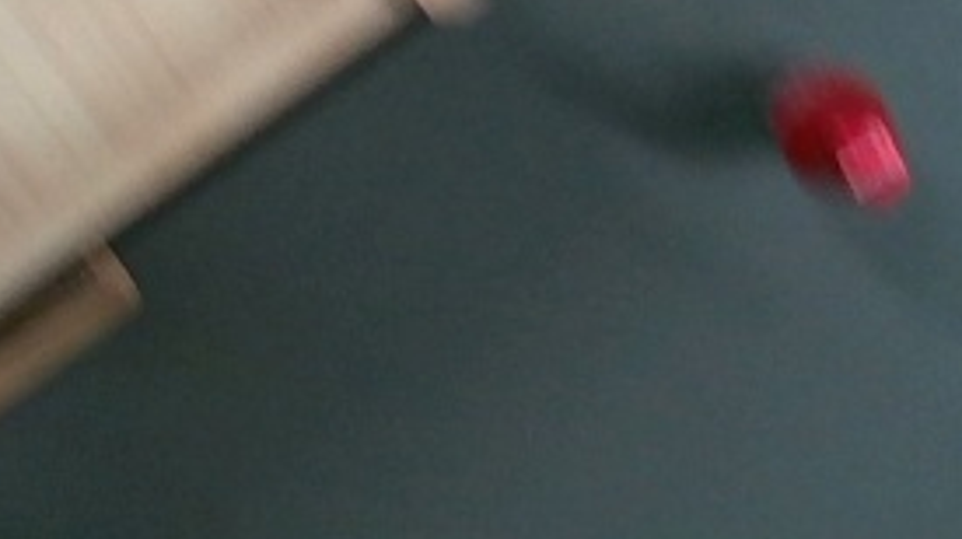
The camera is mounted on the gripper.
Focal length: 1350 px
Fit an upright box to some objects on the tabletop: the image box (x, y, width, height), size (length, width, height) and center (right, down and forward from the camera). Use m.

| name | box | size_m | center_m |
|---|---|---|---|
| red object | [770, 66, 143, 144] | [0.053, 0.043, 0.154] | [0.158, -0.067, 0.621] |

